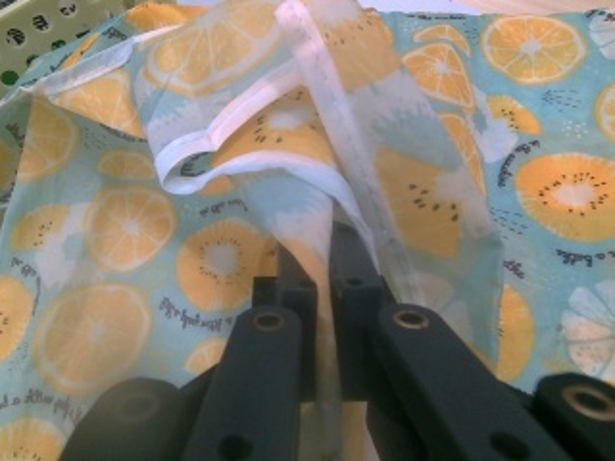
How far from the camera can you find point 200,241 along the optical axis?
199mm

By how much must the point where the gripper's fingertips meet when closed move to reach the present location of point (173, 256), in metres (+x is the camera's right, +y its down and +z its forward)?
(-0.064, 0.004, 0.083)

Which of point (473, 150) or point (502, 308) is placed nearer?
point (502, 308)

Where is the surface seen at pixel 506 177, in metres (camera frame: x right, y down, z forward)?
(0.091, -0.024, 0.199)

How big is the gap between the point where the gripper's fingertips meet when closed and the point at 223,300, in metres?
0.08

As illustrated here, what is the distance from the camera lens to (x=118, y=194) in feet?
0.68

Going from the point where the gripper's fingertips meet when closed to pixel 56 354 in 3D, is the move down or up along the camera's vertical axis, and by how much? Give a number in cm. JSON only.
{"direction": "down", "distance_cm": 4.7}

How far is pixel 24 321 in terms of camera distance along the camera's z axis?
182 millimetres

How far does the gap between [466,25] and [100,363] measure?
264mm

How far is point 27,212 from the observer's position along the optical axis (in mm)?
199

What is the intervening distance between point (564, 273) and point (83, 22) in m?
0.26

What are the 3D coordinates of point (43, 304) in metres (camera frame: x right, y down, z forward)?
(-0.123, 0.034, 0.184)

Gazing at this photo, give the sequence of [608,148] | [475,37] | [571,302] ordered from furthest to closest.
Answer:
[475,37]
[608,148]
[571,302]

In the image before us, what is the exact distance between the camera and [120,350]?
0.576 ft

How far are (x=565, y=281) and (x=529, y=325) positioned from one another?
25 mm

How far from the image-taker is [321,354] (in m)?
0.08

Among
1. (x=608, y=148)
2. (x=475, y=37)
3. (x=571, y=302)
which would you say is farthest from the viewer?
(x=475, y=37)

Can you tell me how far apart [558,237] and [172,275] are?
16.9 centimetres

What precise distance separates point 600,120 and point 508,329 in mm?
116

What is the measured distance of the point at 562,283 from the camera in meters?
0.17

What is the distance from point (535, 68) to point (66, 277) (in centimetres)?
26.0

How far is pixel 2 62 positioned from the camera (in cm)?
19.3

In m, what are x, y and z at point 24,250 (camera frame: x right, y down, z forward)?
(-0.139, 0.010, 0.194)

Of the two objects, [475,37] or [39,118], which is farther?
[475,37]

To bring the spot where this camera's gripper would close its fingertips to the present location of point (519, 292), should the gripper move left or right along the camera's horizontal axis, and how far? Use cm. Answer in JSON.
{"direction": "right", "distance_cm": 8.4}

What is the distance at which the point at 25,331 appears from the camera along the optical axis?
180 mm
